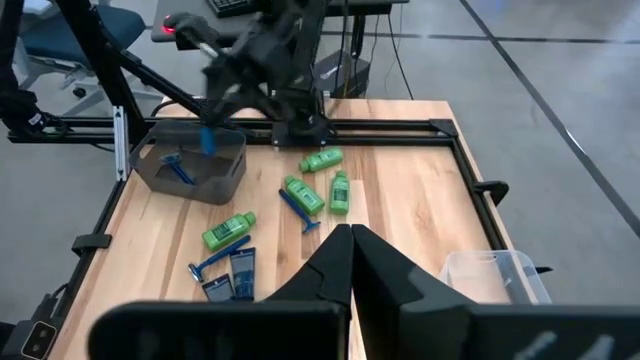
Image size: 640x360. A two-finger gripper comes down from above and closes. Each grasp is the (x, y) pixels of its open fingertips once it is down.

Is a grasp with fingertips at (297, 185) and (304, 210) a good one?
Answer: No

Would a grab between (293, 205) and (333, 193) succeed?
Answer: No

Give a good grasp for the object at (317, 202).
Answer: [[286, 211], [315, 188]]

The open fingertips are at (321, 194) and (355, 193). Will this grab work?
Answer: Yes

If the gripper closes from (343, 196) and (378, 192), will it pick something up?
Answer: No

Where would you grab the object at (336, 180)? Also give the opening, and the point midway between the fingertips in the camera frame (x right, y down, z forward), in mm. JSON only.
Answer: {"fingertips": [[326, 192], [352, 194]], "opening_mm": 55, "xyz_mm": [39, 26, 676]}

